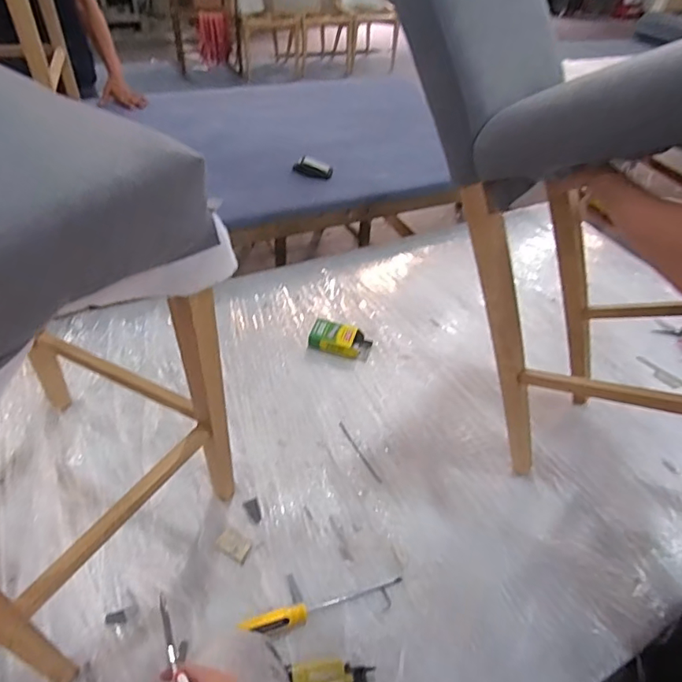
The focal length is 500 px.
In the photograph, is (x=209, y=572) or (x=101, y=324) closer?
(x=209, y=572)

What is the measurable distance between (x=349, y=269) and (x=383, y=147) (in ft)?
1.90

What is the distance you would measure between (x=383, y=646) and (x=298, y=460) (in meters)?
0.37

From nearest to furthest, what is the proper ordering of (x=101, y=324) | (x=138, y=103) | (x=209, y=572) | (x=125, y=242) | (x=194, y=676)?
(x=125, y=242) → (x=194, y=676) → (x=209, y=572) → (x=101, y=324) → (x=138, y=103)

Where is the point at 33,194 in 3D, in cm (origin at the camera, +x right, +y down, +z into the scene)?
(-24.5, -11.7, 39.7)

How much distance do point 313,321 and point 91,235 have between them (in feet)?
2.99

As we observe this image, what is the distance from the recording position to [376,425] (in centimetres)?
111.2

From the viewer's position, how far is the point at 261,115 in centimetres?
197.0

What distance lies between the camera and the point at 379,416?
1.13m

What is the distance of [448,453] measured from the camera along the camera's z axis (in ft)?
3.51

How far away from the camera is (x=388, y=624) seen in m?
0.83

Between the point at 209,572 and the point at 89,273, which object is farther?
the point at 209,572

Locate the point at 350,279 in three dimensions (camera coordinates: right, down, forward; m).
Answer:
(0.029, -0.178, 1.449)

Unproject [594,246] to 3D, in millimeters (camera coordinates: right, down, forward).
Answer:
(817, -305, 1603)

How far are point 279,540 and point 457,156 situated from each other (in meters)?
0.73

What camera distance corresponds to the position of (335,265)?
4.968 ft

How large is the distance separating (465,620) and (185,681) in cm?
49.9

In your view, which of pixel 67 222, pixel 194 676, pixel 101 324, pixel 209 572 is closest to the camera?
pixel 67 222

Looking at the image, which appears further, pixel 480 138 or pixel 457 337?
pixel 457 337

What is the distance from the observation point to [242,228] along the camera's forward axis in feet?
4.87

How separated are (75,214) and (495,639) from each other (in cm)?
87.8

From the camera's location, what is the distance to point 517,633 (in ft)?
2.76

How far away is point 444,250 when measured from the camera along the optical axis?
1.66 m
